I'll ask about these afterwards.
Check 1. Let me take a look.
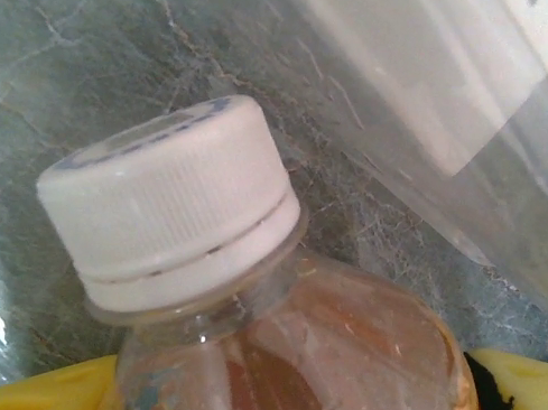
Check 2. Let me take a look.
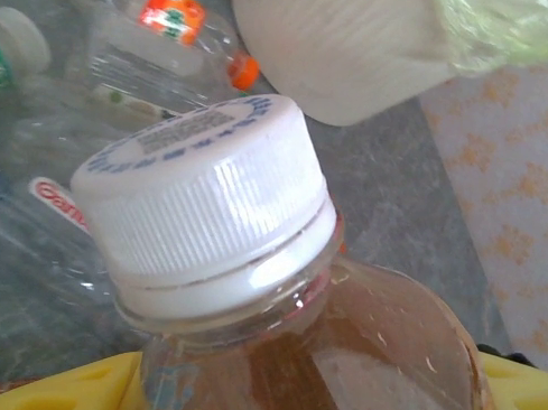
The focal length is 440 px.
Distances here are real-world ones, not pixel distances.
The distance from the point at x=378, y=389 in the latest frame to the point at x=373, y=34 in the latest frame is 343mm.
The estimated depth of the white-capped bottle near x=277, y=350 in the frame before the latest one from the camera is 64mm.
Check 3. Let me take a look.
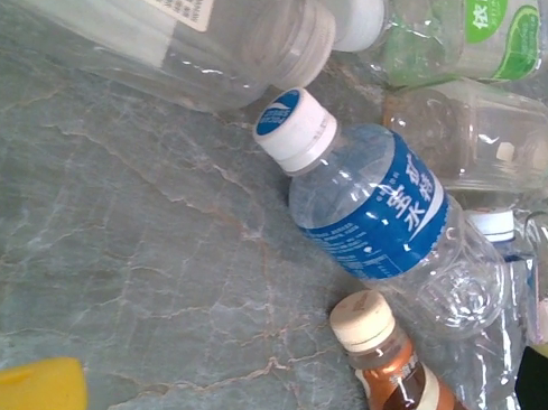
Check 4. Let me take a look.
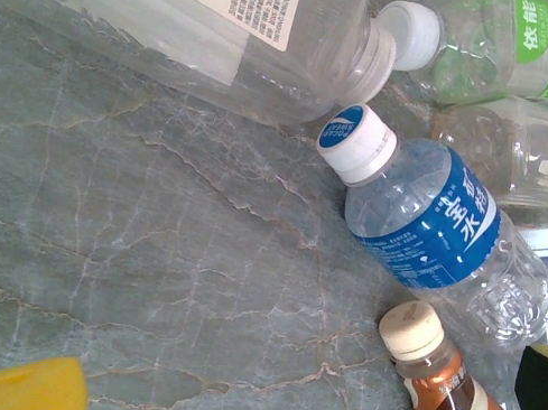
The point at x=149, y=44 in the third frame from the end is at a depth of 312mm.
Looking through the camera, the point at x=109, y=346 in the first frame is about 99mm away.
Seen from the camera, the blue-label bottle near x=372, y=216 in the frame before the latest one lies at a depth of 179mm.
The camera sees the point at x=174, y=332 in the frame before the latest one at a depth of 196mm.
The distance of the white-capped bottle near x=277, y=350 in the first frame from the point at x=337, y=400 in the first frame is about 11mm.
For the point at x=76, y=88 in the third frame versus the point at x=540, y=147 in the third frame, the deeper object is the point at x=540, y=147 in the third frame.
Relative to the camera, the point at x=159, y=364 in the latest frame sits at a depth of 187mm.
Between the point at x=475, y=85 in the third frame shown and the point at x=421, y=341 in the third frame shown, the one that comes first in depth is the point at x=475, y=85 in the third frame shown.
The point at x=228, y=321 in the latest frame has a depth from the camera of 203mm.
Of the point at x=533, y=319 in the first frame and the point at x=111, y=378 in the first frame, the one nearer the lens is the point at x=111, y=378 in the first frame.
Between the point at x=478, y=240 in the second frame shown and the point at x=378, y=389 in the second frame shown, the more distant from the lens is the point at x=478, y=240 in the second frame shown.
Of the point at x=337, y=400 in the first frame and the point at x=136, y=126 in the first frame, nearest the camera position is the point at x=337, y=400 in the first frame.
